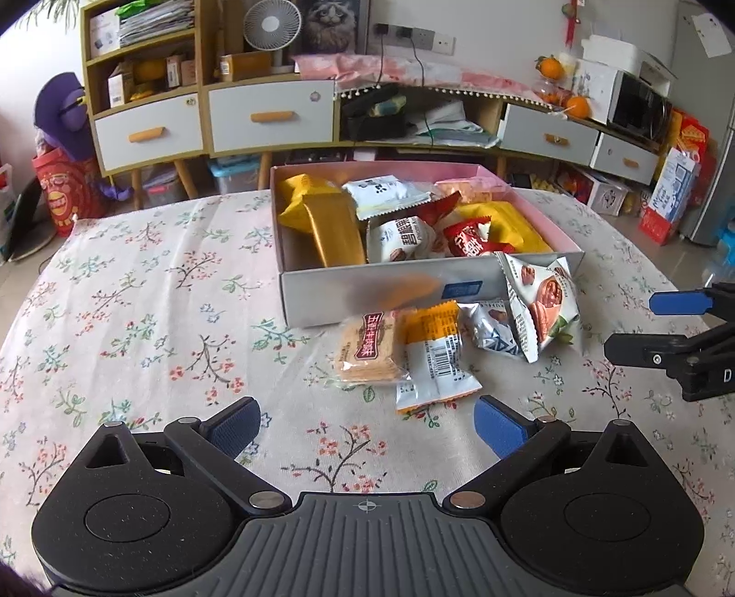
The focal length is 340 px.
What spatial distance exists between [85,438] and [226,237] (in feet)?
0.74

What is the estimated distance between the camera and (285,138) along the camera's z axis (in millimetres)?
893

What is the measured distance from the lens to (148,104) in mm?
692

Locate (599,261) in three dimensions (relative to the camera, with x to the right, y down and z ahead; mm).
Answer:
(271, -66, 333)

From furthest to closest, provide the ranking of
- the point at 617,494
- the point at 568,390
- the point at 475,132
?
the point at 475,132 → the point at 568,390 → the point at 617,494

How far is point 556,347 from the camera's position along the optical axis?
0.753ft

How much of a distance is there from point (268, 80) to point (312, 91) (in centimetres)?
12.9

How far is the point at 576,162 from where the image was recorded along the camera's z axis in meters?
1.08

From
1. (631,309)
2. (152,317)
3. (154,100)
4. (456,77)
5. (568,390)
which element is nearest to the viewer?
(568,390)

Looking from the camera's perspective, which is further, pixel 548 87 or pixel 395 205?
pixel 548 87

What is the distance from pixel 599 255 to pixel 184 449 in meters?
0.44

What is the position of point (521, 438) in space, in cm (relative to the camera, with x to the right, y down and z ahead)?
(4.8, 3.8, 9.5)

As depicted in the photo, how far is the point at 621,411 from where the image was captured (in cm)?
18.8

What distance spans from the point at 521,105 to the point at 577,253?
99.1 cm

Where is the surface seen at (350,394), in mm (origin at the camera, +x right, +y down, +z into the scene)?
(-11, 45, 199)

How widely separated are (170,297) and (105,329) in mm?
63

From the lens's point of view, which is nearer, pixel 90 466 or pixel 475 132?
pixel 90 466

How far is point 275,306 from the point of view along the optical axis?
248mm

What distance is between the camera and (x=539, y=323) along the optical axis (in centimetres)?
20.5

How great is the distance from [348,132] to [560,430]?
3.406 ft

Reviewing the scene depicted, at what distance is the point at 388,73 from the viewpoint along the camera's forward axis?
32.05 inches

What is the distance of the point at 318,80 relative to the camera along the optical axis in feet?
2.57

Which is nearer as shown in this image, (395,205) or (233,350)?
(233,350)
